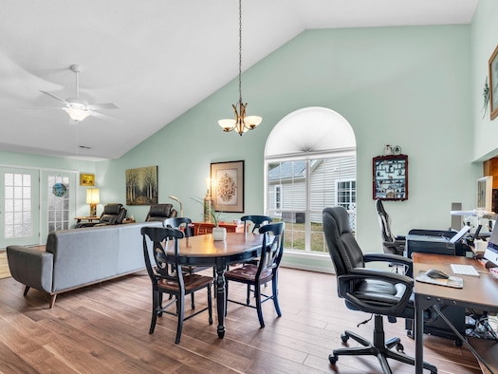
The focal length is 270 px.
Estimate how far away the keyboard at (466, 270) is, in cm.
181.6
